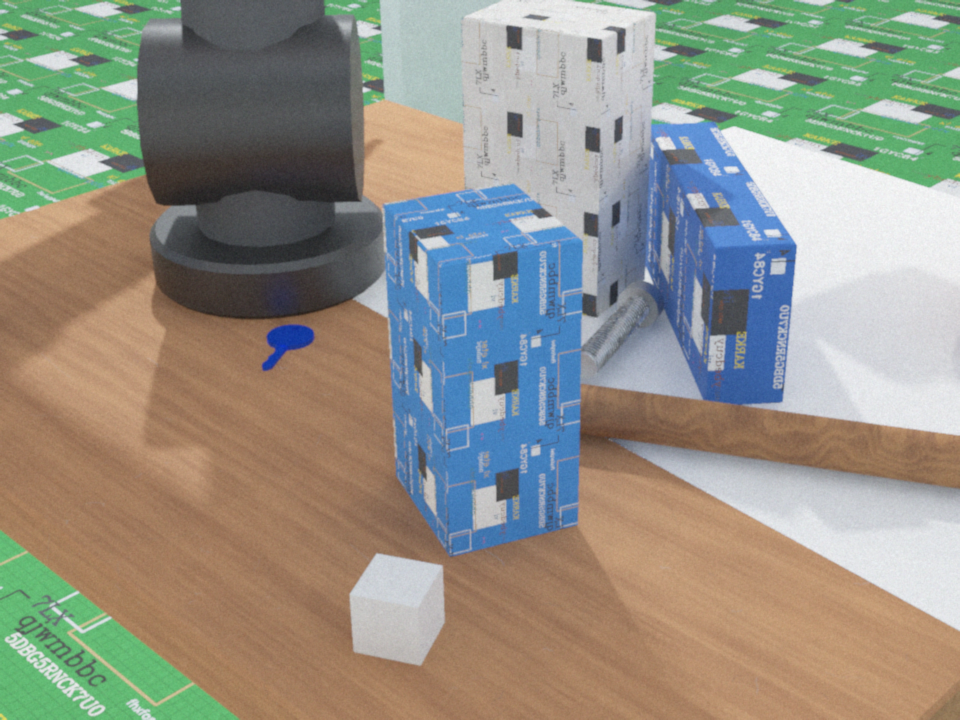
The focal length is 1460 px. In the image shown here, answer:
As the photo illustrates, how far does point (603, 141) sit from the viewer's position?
2.625ft

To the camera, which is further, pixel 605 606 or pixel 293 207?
pixel 293 207

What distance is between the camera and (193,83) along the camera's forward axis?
32.02 inches

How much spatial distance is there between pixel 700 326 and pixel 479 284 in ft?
0.676

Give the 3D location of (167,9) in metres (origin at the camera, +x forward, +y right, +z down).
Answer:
(4.316, -0.922, -1.034)

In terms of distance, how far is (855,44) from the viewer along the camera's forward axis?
152.62 inches

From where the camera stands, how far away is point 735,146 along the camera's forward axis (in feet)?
3.615

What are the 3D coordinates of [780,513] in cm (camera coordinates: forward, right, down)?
(67.0, 13.8, 7.0)

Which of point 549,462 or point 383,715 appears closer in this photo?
point 383,715

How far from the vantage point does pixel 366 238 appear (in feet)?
2.866

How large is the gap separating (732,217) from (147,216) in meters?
0.437

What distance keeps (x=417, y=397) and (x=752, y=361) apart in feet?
0.643

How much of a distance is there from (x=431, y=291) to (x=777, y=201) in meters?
0.473

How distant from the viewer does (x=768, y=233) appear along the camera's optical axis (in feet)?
2.389

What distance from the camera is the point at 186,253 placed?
33.66 inches

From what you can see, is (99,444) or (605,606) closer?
(605,606)

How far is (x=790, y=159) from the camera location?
1.075 m
